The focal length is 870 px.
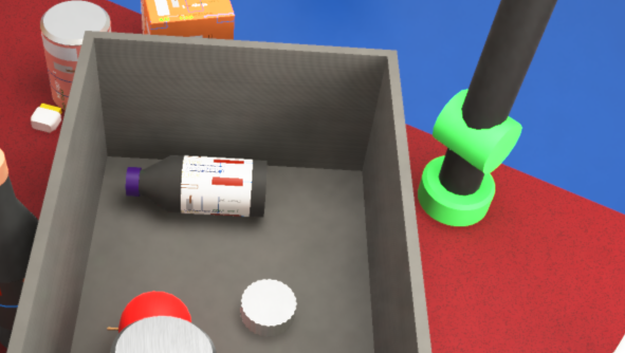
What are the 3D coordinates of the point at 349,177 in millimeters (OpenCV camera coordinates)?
(41, 1, 955)

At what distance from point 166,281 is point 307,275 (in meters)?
0.139

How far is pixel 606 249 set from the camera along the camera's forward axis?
928 mm

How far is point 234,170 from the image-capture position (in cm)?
86.6

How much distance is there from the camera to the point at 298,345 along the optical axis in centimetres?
81.0

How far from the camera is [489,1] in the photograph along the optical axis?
106.26 inches

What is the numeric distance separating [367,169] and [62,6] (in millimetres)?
374

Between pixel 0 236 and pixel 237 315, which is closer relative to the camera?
pixel 0 236

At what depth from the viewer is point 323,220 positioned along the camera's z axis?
2.989ft

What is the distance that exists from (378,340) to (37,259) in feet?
1.052

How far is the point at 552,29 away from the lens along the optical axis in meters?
2.639

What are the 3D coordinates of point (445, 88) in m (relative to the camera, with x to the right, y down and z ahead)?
(0.368, -0.244, 2.417)

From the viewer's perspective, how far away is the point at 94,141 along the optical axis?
850 millimetres

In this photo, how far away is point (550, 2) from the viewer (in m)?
0.738

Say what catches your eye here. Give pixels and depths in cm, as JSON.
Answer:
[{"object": "plug", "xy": [46, 117], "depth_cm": 95.0}]

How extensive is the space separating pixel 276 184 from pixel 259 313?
0.178 metres
